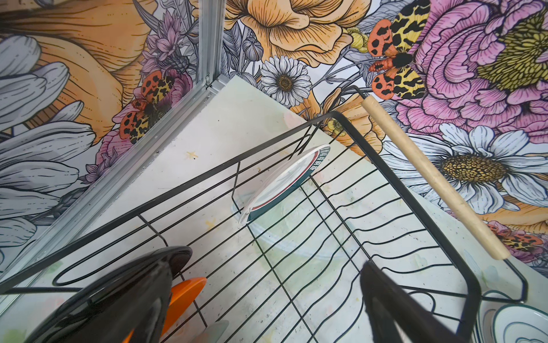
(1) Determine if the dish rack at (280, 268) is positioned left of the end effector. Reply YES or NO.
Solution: NO
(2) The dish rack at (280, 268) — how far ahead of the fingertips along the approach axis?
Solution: About 165 millimeters along the axis.
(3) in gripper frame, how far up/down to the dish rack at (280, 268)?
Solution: Move 215 millimeters down.
